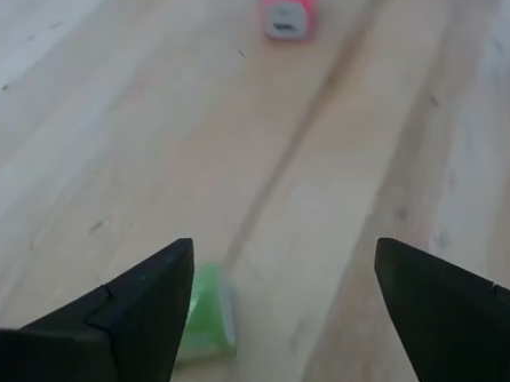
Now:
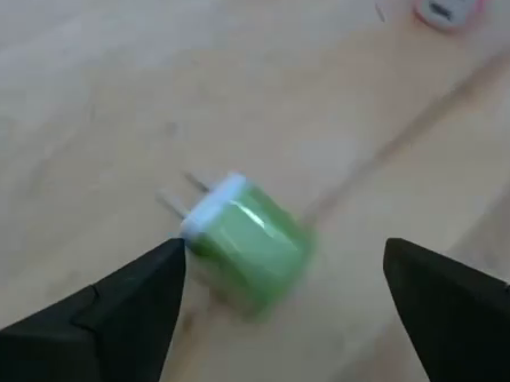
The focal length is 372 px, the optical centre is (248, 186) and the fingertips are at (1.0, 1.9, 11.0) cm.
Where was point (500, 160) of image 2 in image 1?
[382, 124]
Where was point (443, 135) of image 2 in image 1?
[325, 126]
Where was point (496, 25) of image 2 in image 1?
[337, 17]
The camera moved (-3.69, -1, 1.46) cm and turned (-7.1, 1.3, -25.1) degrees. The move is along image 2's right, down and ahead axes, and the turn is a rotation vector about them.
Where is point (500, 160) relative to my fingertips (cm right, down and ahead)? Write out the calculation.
Same point in image 1: (382, 124)
Lens distortion: small
Corrected for the turn = (382, 124) rotated by (7.1, -1.3, 25.1) degrees = (399, 140)
Parallax in x = 399 - 500 = -101 px
Pixels from centre = 399 - 248 = 151 px
Depth = (focal length × move right - pixels from centre × move ahead) / parallax = (372 × (-3.69) - 151 × 1.46) / (-101) = (-1372.68 - 220.46) / (-101) = -1593.14 / (-101) = 15.8 cm
Right of the camera ≈ 10.9 cm
Down from the camera ≈ -1.1 cm
From the fingertips = (right, down, depth) - fingertips = (10.9, -1.1, 15.8) - (1.0, 1.9, 11.0) = (9.9, -3.0, 4.8) cm
Would closing now pinch that exact spot? no
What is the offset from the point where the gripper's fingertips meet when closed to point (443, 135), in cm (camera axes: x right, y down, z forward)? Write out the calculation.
Same point in image 1: (325, 126)
Lens distortion: small
Corrected for the turn = (325, 126) rotated by (7.1, -1.3, 25.1) degrees = (347, 117)
Parallax in x = 347 - 443 = -96 px
Pixels from centre = 347 - 248 = 99 px
Depth = (focal length × move right - pixels from centre × move ahead) / parallax = (372 × (-3.69) - 99 × 1.46) / (-96) = (-1372.68 - 144.54) / (-96) = -1517.22 / (-96) = 15.8 cm
Right of the camera = (x - centre x) × depth / focal length = (443 - 248) × 15.8 / 372 = 8.3 cm
Down from the camera = (y - centre y) × depth / focal length = (135 - 186) × 15.8 / 372 = -2.2 cm
From the fingertips = (right, down, depth) - fingertips = (8.3, -2.2, 15.8) - (1.0, 1.9, 11.0) = (7.3, -4.1, 4.8) cm
Would closing now pinch that exact spot? no
